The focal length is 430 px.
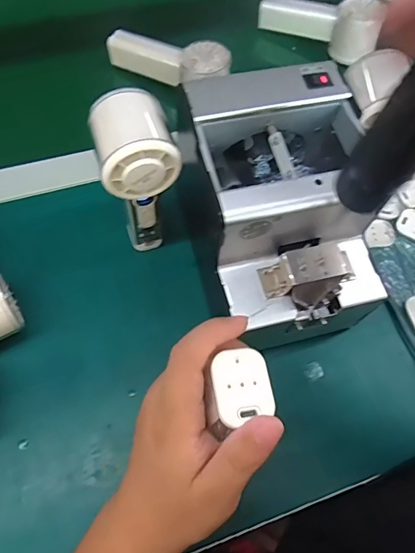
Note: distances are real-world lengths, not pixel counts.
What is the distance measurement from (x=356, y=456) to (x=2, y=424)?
1.045 feet

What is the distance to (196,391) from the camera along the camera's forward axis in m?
0.224

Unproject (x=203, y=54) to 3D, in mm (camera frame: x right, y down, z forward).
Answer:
(-4, -239, 465)

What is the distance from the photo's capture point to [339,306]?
330 mm

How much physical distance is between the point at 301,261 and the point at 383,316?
0.452 ft

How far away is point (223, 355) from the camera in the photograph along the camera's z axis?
0.230 metres

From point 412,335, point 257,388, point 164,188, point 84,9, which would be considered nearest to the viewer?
point 257,388

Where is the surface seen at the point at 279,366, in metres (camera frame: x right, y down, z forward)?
(0.074, 0.092, 0.440)

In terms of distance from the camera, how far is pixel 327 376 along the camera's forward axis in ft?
1.402

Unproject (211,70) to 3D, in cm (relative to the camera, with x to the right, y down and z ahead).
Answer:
(0.4, -21.7, 45.5)

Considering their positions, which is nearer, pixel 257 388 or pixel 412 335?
pixel 257 388

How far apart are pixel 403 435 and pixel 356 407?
0.151 feet

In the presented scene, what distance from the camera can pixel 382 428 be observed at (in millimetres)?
406

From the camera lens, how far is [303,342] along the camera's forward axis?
43.3cm

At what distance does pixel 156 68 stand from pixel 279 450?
0.432 m

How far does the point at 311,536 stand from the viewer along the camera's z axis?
1.270 feet

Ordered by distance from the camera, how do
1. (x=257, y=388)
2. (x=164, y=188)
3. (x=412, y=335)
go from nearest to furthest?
1. (x=257, y=388)
2. (x=164, y=188)
3. (x=412, y=335)

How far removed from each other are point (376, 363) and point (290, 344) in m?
0.083

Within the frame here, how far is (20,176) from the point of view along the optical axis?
1.407ft

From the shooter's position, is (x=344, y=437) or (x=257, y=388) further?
(x=344, y=437)

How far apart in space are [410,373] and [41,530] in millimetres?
338

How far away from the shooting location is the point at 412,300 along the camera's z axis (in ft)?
1.332

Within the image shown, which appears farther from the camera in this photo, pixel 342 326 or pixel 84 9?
pixel 84 9
